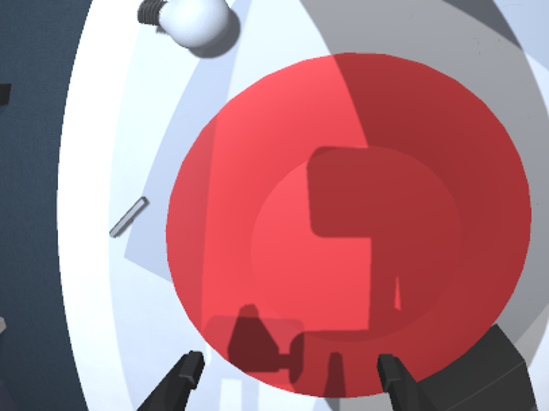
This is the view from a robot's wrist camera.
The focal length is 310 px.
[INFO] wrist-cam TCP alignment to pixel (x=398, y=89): 6 cm right / 13 cm up
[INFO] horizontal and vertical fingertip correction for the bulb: 5 cm left / 16 cm up
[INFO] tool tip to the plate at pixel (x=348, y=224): 10 cm
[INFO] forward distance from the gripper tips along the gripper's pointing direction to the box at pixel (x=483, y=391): 4 cm
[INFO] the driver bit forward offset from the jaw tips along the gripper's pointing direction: 8 cm
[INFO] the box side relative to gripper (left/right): Right
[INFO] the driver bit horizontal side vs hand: Left
